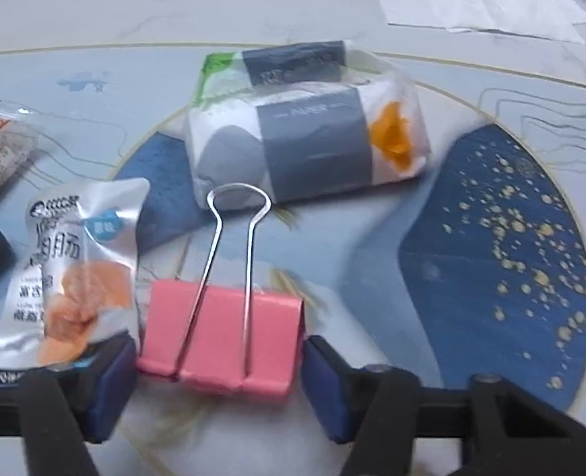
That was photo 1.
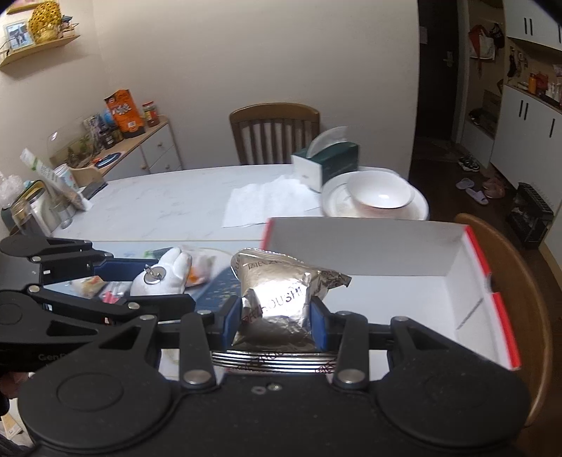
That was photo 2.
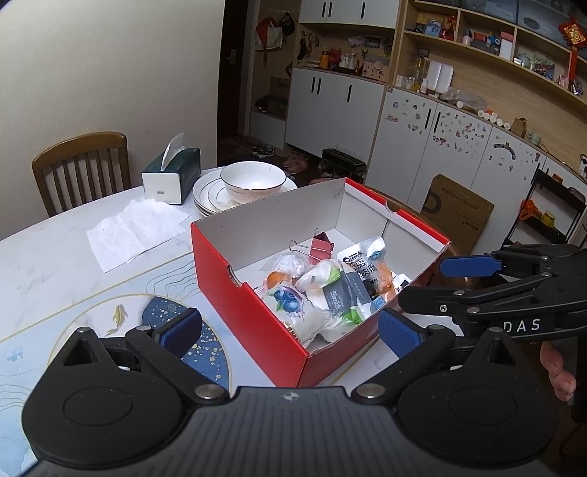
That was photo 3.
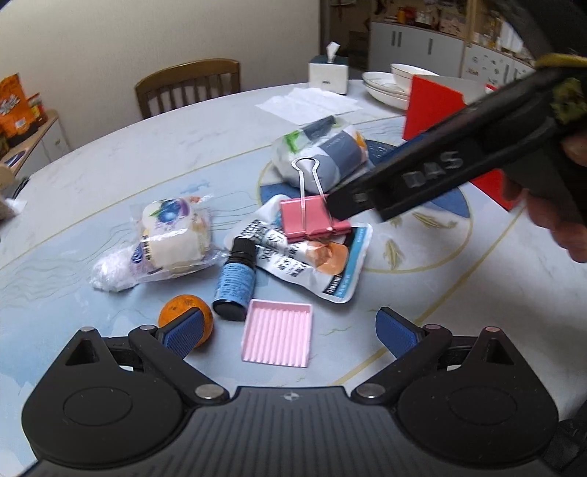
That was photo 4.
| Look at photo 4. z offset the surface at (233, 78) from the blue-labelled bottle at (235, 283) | 79.5 cm |
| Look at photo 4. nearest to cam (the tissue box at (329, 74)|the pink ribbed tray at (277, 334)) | the pink ribbed tray |
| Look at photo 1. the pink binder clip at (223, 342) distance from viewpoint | 14.0 cm |
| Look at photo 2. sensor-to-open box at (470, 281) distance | 26.7 cm |
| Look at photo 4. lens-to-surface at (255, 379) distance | 15.5 cm |
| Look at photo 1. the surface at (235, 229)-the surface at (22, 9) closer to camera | the surface at (235, 229) |
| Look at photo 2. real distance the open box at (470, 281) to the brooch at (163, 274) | 34.6 cm |
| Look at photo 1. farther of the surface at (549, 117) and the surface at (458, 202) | the surface at (549, 117) |
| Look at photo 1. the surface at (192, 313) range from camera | 14.4 cm |
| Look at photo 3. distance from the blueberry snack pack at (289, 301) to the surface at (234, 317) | 6.7 cm |
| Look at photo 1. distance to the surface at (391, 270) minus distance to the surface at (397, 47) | -9.0 cm |
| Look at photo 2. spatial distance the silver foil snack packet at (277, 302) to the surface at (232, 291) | 26.9 cm |
